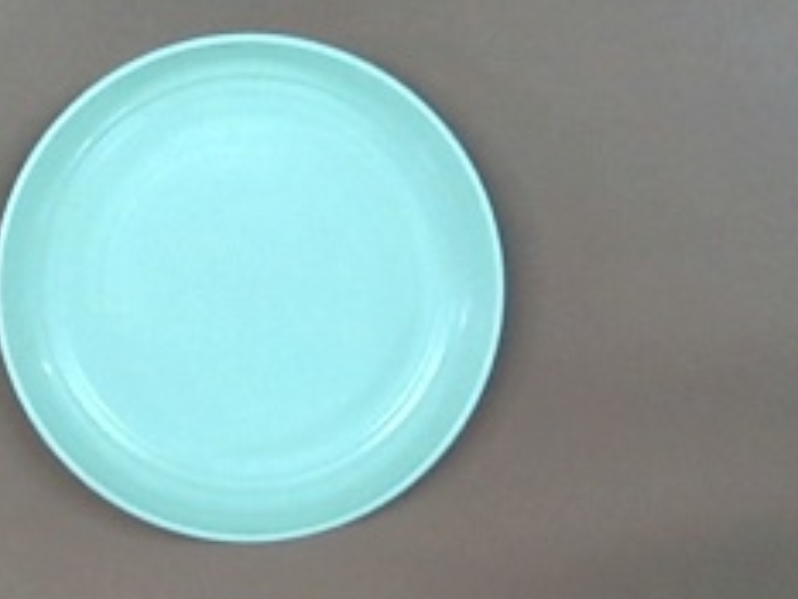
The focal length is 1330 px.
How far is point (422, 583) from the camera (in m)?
0.566
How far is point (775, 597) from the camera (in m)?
0.569
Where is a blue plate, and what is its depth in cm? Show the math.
Location: (248, 268)
Edge pixels: (248, 35), (248, 539)
Size in the image = 539 − 35 = 504 px
Real size ≈ 19.7 cm
Depth = focal length × real size / size in the image = 1330 × 19.7 / 504 = 52.0 cm
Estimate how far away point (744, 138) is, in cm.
52.8
